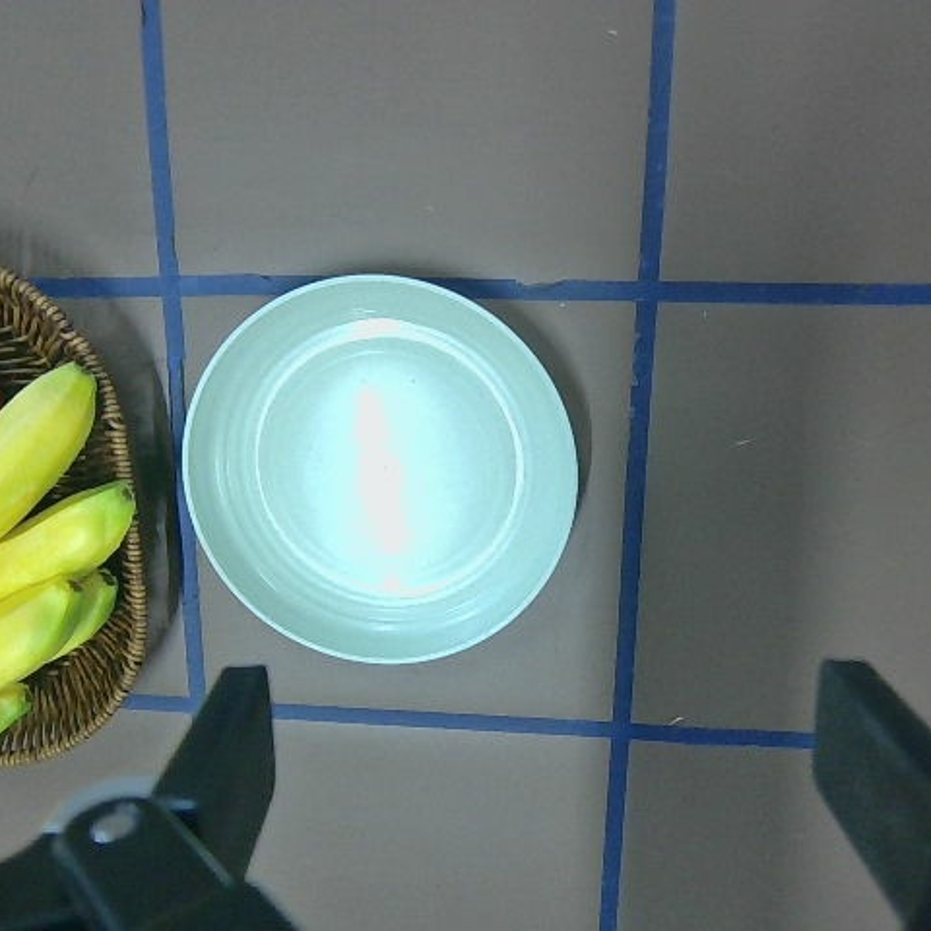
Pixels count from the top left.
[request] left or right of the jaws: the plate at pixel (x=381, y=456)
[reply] Left
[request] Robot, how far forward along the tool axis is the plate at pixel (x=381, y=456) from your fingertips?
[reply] 12.0 inches
